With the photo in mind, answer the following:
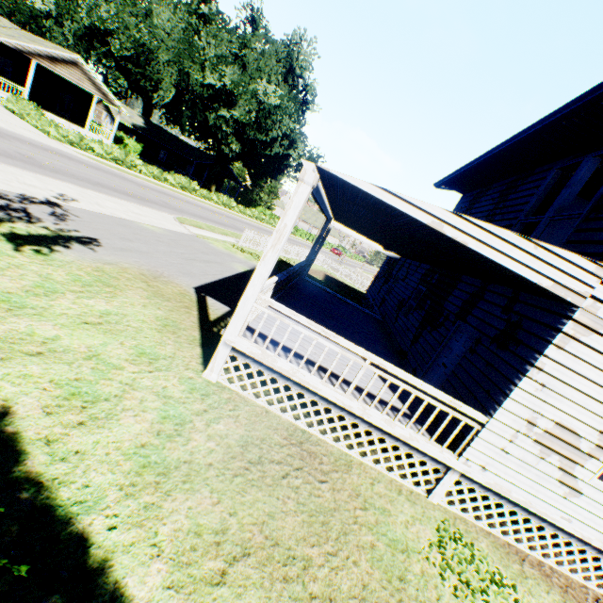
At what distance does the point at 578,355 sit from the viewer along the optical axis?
5051 millimetres

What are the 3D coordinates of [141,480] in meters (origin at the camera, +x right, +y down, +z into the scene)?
(-1.92, 2.14, 3.62)

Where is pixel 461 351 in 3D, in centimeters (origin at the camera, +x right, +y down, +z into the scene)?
(402, 127, 759)

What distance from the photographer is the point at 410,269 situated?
15.7 meters

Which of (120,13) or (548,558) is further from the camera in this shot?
(120,13)

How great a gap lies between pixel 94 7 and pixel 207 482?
68609 mm

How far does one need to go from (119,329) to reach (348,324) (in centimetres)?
775

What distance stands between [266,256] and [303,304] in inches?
225

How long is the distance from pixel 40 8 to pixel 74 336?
293ft

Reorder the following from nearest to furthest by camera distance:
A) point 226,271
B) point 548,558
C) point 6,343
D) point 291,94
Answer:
point 6,343 < point 548,558 < point 226,271 < point 291,94

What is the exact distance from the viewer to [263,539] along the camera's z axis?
3.69 m

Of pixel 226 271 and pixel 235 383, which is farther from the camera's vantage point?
pixel 226 271

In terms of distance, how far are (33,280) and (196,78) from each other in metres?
34.9

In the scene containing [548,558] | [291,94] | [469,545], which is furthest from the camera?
[291,94]

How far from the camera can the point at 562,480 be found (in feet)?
18.1

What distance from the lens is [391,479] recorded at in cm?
595

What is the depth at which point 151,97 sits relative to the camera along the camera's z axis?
2034 inches

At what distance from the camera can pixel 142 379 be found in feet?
16.8

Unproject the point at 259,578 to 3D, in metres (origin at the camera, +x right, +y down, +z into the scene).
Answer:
(-0.46, 3.02, 3.29)

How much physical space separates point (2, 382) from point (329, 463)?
5014mm

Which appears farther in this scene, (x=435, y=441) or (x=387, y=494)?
(x=435, y=441)

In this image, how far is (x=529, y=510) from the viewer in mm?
5816

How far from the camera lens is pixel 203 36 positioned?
105 feet
